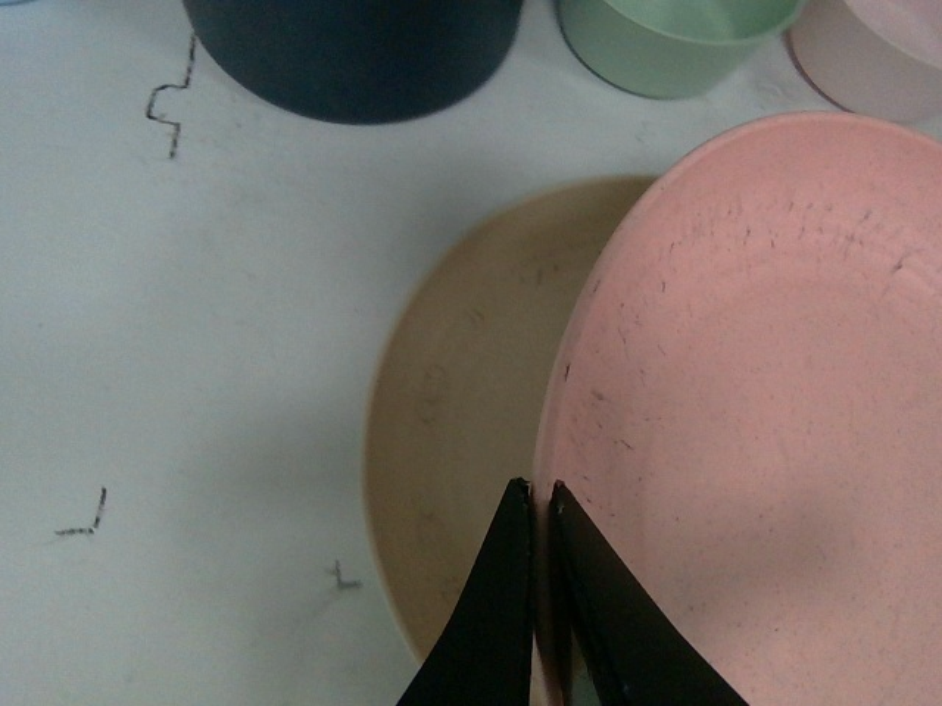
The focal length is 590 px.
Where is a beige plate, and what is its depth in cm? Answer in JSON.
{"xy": [465, 366], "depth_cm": 21.1}
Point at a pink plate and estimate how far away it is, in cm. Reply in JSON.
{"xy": [741, 425], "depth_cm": 14.3}
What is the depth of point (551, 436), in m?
0.100
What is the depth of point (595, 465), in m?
0.126
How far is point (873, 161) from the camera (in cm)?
15.9
